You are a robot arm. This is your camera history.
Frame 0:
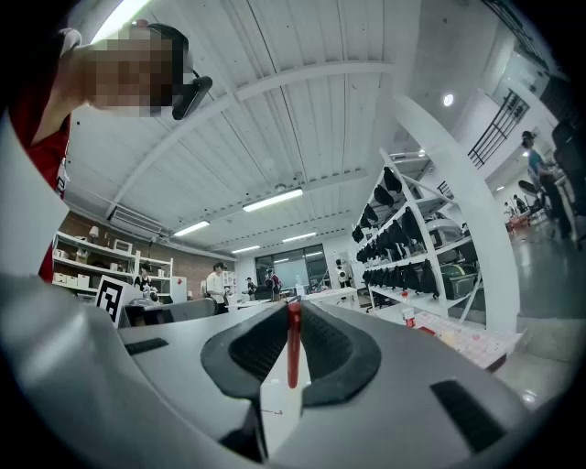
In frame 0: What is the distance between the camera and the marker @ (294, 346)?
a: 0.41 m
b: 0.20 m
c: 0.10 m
c
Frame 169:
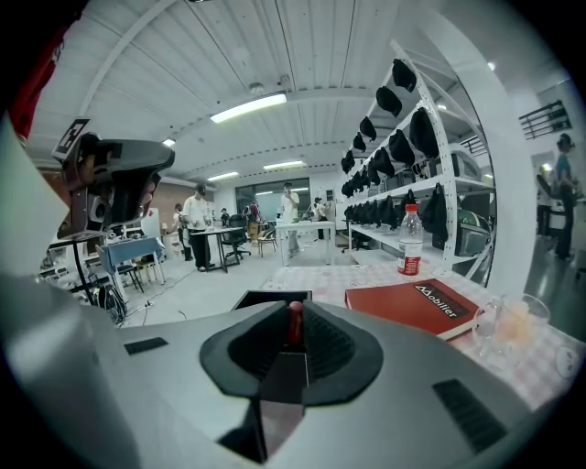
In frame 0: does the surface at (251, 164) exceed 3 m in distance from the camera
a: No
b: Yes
a
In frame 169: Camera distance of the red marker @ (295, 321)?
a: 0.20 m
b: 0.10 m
b
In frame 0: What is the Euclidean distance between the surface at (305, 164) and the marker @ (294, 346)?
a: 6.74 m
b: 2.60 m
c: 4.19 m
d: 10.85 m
b
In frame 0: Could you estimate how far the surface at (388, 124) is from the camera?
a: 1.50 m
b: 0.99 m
a
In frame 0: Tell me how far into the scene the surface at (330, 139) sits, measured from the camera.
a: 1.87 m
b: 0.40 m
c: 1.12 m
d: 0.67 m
a
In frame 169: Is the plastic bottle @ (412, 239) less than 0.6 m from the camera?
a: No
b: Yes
b
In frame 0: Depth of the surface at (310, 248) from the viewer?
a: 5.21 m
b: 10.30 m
a
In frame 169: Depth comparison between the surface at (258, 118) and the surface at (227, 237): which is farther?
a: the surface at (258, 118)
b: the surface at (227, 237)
b
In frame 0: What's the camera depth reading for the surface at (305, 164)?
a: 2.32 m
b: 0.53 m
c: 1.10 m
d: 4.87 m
a
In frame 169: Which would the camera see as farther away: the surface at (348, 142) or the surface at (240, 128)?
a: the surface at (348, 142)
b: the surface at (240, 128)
a
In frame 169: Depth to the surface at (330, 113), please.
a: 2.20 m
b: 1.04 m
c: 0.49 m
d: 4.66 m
a
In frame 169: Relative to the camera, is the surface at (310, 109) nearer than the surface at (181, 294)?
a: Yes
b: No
b
